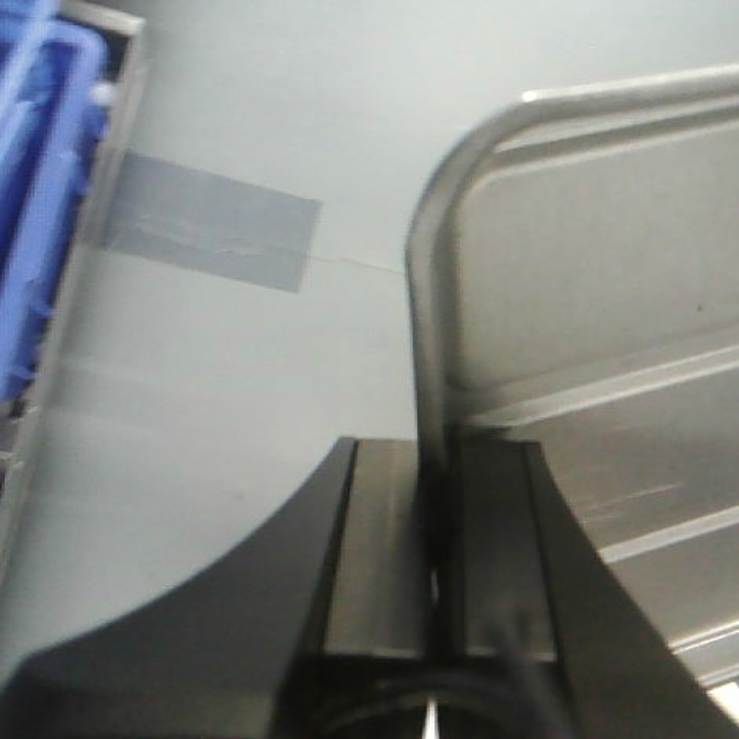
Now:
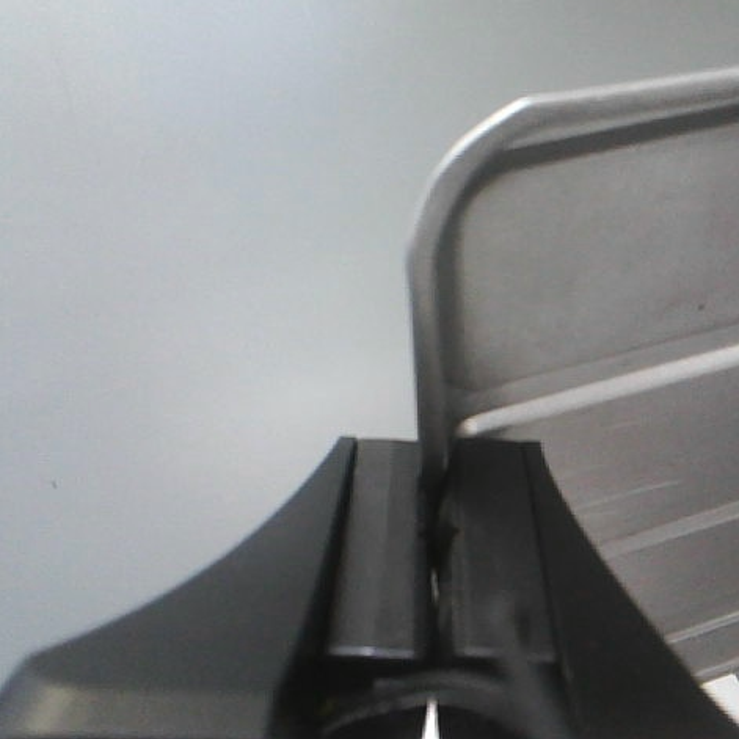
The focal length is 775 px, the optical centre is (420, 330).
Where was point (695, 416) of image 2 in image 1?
[696, 415]
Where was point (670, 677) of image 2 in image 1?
on the gripper
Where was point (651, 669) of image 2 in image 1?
on the gripper
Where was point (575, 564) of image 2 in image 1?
on the gripper
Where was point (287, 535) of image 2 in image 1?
on the gripper
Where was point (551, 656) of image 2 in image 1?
on the gripper
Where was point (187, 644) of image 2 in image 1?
on the gripper
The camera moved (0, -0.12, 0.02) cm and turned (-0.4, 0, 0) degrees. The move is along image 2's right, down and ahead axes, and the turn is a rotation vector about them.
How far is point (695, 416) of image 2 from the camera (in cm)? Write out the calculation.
Match in image 1: (696, 415)
Lens distortion: small
Without the rotation = (696, 415) rotated by (0.4, 0, 0) degrees = (696, 410)
Disparity in y = 410 − 416 = -6 px, too small to triangulate
Depth ≈ 15.5 cm
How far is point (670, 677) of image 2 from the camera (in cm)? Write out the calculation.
Match in image 1: it moves with the camera, so can't triangulate
Depth ≈ 6.8 cm
